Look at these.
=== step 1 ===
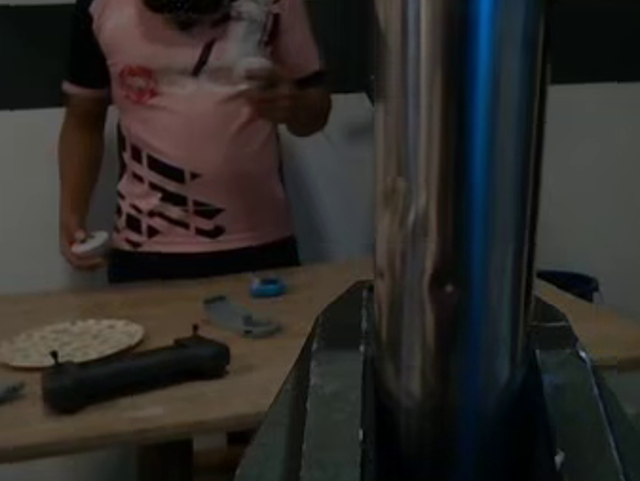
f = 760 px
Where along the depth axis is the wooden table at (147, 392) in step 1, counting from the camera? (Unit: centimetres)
Looks like 79 centimetres.
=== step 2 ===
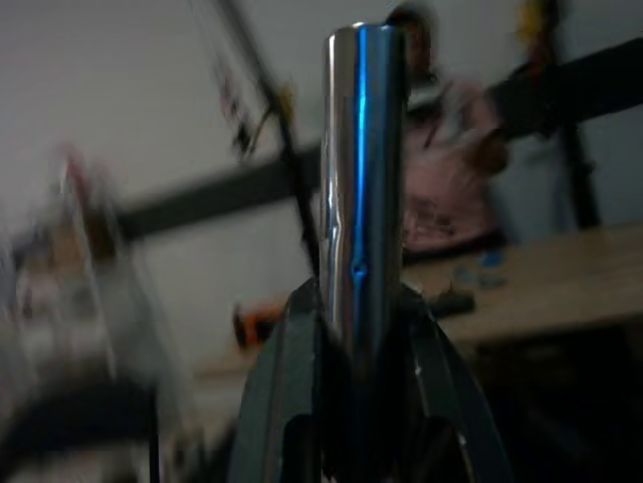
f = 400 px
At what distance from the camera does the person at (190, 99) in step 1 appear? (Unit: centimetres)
About 123 centimetres.
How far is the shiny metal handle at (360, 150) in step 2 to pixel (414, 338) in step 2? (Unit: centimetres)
Roughly 4 centimetres in a straight line.
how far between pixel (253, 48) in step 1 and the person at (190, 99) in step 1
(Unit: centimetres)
It's about 13 centimetres.
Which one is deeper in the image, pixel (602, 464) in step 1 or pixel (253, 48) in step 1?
Looks like pixel (253, 48) in step 1.
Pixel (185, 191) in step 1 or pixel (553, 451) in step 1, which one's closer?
Pixel (553, 451) in step 1 is the nearer one.
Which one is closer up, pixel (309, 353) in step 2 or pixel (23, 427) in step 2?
Pixel (309, 353) in step 2 is in front.
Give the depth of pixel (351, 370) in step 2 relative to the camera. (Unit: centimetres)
The depth is 8 centimetres.
